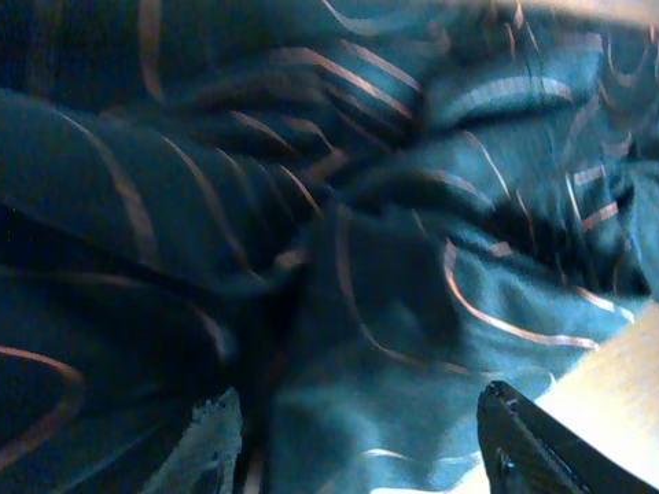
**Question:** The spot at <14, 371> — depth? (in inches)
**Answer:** Maybe 3.8 inches.

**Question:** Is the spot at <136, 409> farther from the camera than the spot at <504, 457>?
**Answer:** yep

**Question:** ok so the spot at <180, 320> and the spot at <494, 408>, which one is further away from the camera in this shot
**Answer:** The spot at <180, 320>, it's more distant.

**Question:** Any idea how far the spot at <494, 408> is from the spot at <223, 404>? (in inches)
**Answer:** My estimate is 2.1 inches.

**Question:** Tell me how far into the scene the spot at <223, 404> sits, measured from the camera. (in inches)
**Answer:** Somewhere near 3.4 inches.

